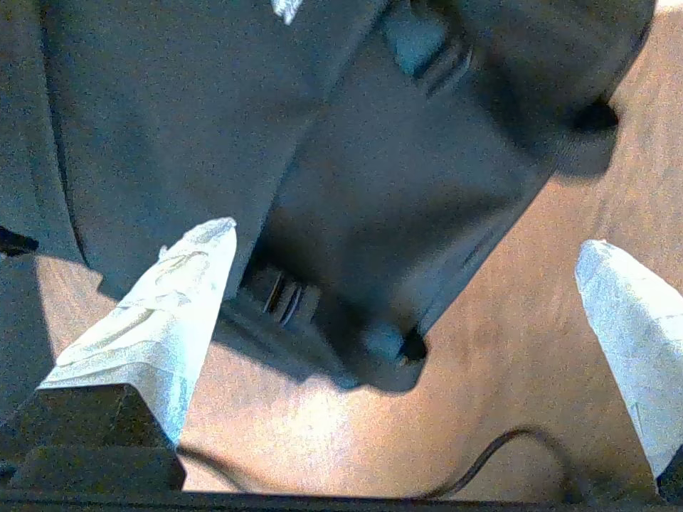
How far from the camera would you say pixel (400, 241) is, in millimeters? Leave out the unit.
281
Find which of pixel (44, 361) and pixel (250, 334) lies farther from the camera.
pixel (44, 361)
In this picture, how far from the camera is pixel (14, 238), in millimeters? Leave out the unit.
290
